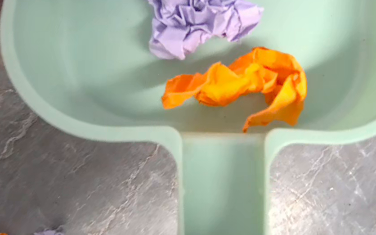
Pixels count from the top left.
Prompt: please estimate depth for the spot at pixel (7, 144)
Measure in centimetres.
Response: The camera is 18.7 cm from the spot at pixel (7, 144).

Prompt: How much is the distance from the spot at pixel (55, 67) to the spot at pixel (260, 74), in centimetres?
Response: Estimated: 7.6 cm.

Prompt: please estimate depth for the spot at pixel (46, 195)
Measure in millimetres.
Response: The spot at pixel (46, 195) sits about 188 mm away.

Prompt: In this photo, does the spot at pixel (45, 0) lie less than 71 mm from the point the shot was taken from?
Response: No.

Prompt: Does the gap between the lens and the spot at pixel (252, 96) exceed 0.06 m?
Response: Yes.

